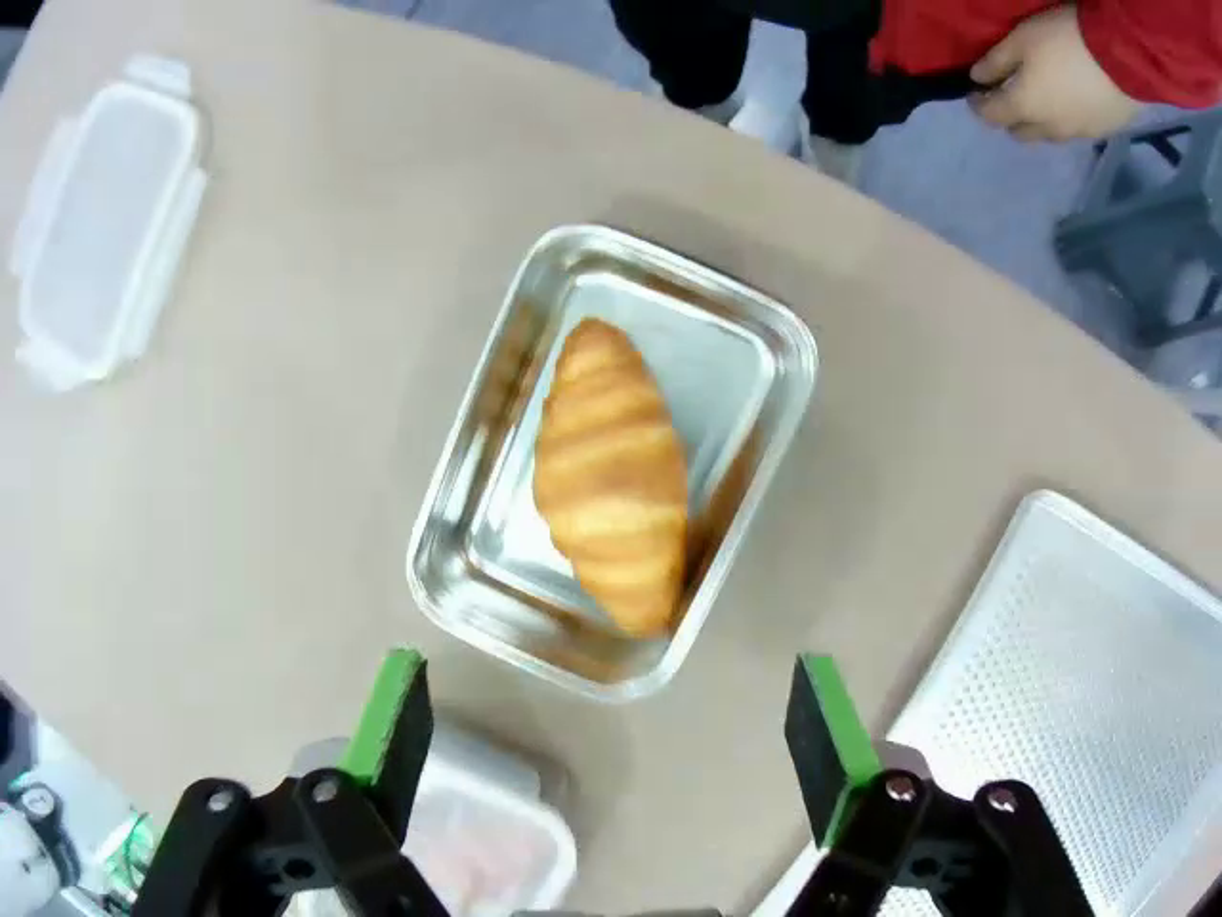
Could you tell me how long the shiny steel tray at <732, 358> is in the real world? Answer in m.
0.187 meters

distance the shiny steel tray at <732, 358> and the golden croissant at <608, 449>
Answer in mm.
77 millimeters

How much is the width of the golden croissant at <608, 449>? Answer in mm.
66 millimeters

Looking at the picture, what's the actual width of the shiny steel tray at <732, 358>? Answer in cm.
12.7 centimeters

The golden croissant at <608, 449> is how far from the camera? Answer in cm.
28.8 centimeters

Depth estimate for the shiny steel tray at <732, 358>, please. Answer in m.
0.316 meters

